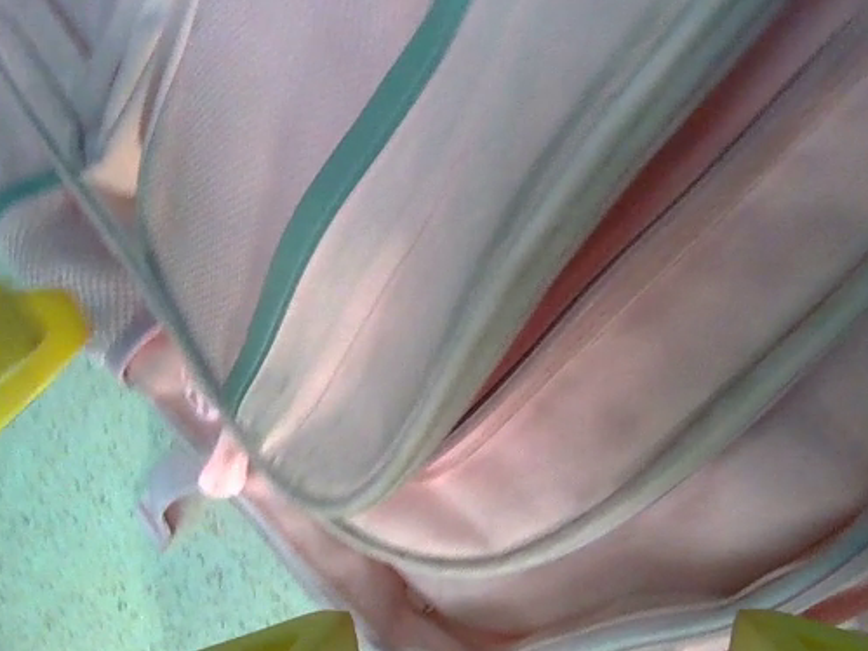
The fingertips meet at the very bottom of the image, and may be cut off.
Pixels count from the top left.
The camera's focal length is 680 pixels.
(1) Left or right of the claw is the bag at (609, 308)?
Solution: right
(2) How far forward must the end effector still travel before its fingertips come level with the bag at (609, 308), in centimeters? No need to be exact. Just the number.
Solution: 7
